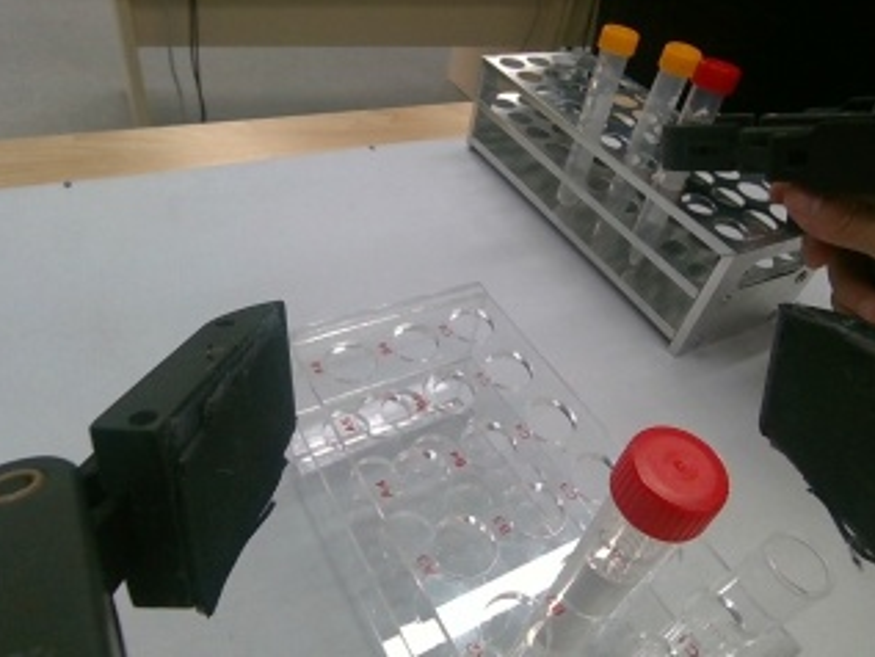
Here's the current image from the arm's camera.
Question: need width of the red cap at <672, 484>
Answer: 2.0 cm, roughly.

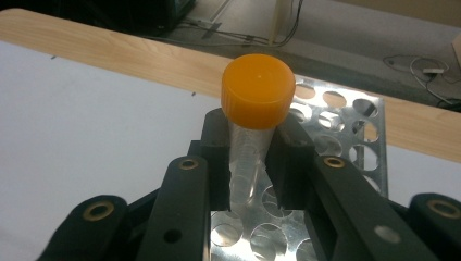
Question: need width of the glossy orange plastic cap at <258, 78>
Answer: 1.8 cm, roughly.

